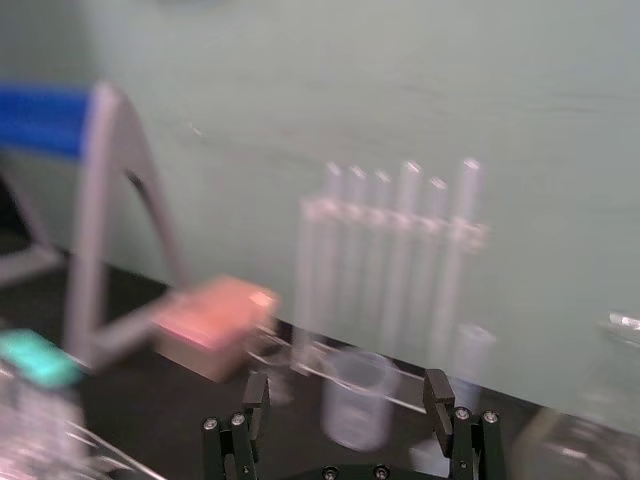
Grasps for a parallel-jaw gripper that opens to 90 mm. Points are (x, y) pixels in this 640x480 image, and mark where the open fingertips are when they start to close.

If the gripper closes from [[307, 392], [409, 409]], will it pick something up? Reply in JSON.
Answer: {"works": true}

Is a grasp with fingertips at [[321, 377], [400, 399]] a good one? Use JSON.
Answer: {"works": true}

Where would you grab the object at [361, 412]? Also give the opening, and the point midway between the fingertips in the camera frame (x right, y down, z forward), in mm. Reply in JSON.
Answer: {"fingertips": [[314, 388], [402, 401]], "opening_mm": 78, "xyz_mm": [30, 131, 344]}

